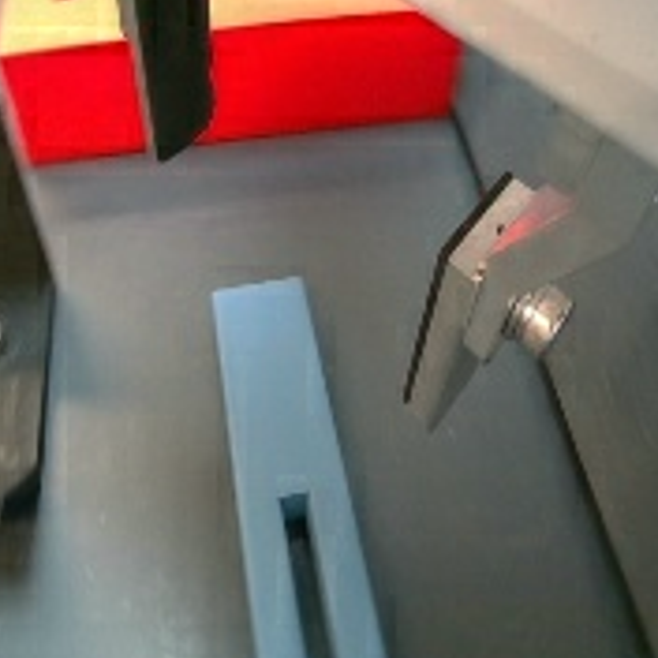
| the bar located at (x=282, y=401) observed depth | 221 millimetres |
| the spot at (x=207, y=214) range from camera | 285 millimetres |
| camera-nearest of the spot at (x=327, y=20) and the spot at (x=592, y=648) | the spot at (x=592, y=648) |
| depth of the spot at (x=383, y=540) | 214 millimetres |
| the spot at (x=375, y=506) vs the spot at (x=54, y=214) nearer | the spot at (x=375, y=506) |
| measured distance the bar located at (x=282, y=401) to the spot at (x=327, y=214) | 96 millimetres |
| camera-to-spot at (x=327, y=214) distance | 291 millimetres |
